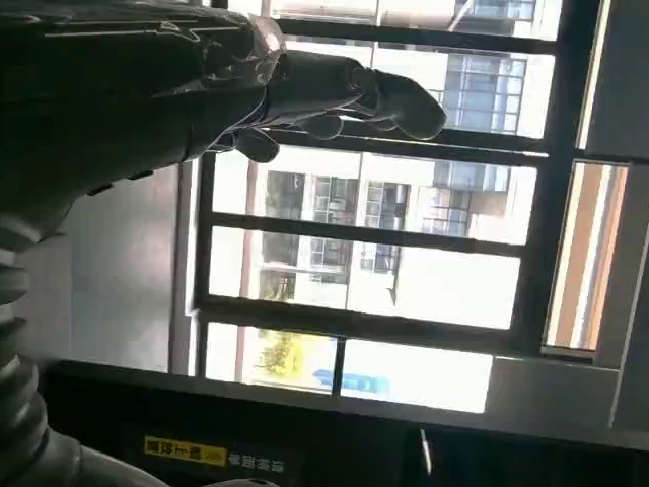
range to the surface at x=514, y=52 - 8.2 feet
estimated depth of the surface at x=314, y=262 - 9.4 feet
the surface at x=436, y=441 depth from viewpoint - 1.5 feet
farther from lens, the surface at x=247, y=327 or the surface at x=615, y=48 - The surface at x=247, y=327
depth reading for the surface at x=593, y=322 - 8.2 feet
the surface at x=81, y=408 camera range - 1.7 feet
